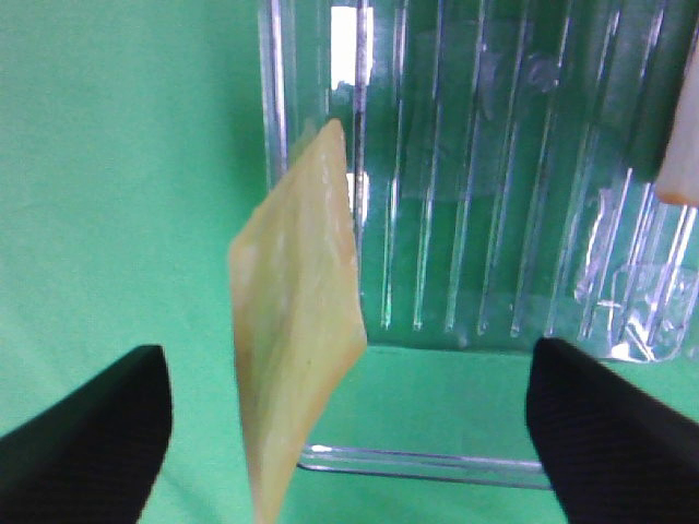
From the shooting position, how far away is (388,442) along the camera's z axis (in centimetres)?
20.8

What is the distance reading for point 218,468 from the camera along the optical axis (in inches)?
8.65

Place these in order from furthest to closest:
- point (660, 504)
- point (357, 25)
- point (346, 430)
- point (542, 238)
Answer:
1. point (346, 430)
2. point (542, 238)
3. point (357, 25)
4. point (660, 504)

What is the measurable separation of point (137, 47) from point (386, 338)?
4.75 inches

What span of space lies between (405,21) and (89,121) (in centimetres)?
9.8

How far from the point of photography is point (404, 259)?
6.91 inches

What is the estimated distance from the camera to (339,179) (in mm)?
163

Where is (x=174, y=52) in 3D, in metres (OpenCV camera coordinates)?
(-0.049, -0.053, 0.154)

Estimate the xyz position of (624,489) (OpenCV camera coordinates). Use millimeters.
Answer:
(43, 39, 85)

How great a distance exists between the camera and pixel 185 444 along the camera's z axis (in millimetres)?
216

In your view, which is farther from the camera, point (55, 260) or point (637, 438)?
point (55, 260)

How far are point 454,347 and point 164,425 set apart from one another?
0.345 ft

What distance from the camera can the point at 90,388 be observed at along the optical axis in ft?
0.314

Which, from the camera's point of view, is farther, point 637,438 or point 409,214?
point 409,214

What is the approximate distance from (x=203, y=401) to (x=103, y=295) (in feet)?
0.179

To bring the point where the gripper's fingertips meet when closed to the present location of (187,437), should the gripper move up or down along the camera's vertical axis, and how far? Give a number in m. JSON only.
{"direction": "down", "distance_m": 0.047}

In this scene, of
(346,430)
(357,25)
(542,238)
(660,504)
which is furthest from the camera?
(346,430)

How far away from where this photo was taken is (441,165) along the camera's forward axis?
0.162 metres

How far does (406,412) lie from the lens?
0.201 m

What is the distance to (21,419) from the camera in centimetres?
21.7

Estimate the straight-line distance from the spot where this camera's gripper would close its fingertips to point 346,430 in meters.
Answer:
0.095

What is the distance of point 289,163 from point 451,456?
0.423 feet

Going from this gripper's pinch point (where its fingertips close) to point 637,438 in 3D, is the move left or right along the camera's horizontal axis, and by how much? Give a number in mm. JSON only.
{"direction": "right", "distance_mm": 43}

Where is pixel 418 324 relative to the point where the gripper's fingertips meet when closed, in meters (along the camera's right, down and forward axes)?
(0.025, -0.002, 0.065)

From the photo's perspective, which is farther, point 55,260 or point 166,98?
point 55,260

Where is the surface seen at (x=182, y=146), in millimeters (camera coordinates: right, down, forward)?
(-50, -28, 165)

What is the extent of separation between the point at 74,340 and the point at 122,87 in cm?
9.6
